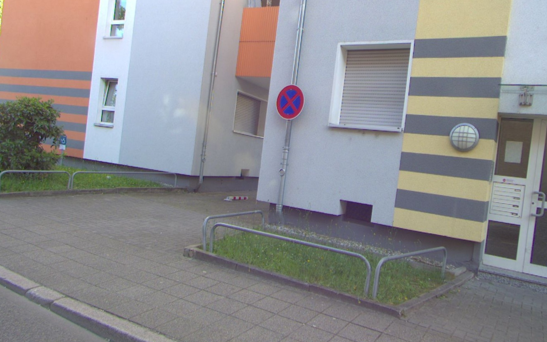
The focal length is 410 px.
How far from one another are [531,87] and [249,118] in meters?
10.6

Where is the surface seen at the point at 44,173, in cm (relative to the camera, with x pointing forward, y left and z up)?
(993, 538, -5)

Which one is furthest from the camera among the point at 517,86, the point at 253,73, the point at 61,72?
the point at 61,72

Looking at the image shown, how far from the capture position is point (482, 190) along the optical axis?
5594mm

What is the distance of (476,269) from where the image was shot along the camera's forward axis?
18.7 ft

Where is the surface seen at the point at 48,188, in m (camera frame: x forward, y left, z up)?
(9.15, 4.88, -0.37)

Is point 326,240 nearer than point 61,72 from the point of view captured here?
Yes

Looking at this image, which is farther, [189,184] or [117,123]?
[117,123]

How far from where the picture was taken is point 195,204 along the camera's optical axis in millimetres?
10149

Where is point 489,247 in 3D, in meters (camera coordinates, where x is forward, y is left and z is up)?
(5.88, -3.18, -1.08)

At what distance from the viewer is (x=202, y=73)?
469 inches

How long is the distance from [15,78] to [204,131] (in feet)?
28.7

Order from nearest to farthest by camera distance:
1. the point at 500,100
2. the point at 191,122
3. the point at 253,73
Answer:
1. the point at 500,100
2. the point at 191,122
3. the point at 253,73

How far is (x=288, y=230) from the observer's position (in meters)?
7.17

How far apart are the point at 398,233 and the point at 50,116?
7.96 meters

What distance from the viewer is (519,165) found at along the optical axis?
573 centimetres

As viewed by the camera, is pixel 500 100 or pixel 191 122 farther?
pixel 191 122

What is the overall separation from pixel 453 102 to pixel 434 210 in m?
1.54

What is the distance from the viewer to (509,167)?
19.0ft

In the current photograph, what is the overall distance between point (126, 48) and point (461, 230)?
37.8ft

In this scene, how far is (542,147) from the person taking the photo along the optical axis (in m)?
5.59

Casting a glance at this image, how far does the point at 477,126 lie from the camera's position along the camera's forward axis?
5616 millimetres

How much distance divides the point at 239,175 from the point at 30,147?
634 cm
